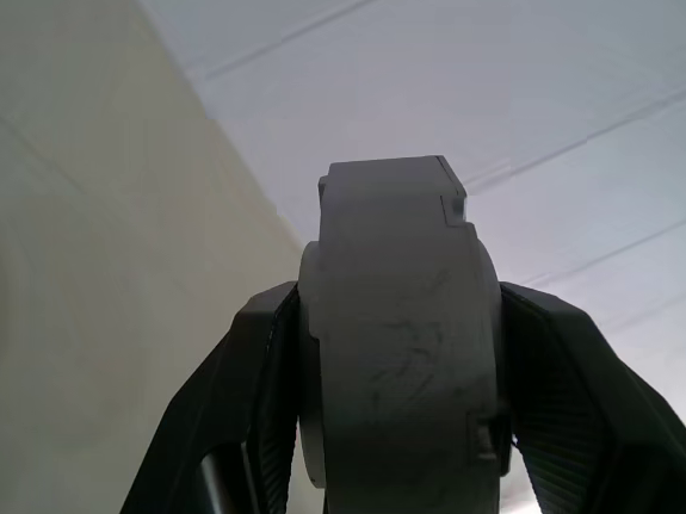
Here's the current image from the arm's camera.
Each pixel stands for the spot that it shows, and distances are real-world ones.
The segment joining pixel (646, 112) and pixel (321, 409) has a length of 83 cm.
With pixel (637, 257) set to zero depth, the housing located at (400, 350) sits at -78 cm.
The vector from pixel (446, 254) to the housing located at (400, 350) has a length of 2 cm.
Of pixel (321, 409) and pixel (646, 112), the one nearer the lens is pixel (321, 409).
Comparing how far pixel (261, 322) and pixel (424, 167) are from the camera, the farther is pixel (424, 167).
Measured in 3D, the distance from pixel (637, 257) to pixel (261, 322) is 96 cm.
